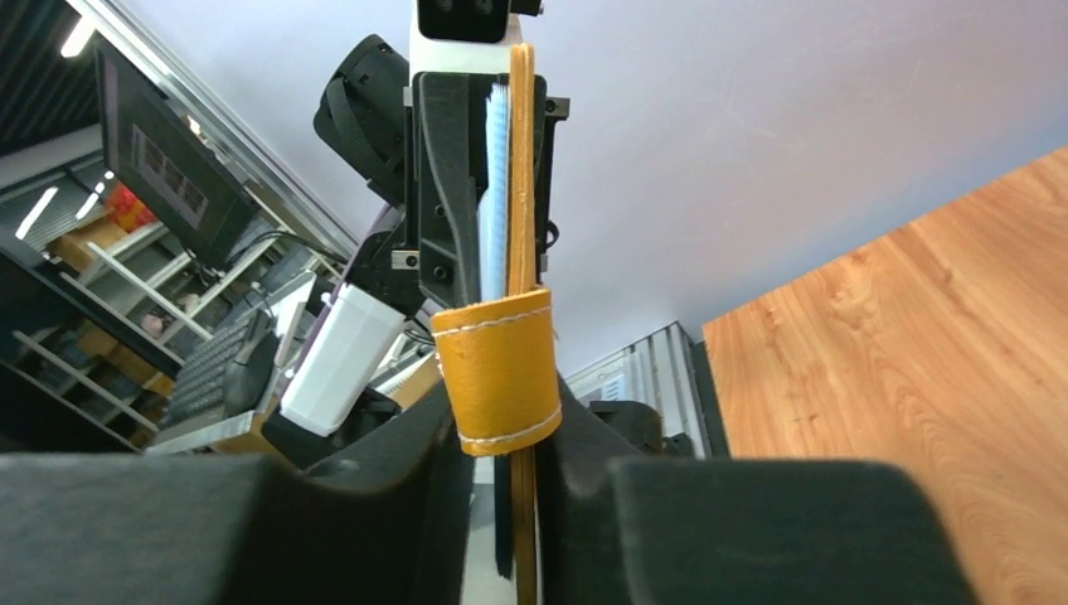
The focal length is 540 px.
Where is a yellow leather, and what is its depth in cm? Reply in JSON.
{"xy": [491, 334], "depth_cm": 8.6}
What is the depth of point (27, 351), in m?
3.540
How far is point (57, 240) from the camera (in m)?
3.488
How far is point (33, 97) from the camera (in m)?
3.403
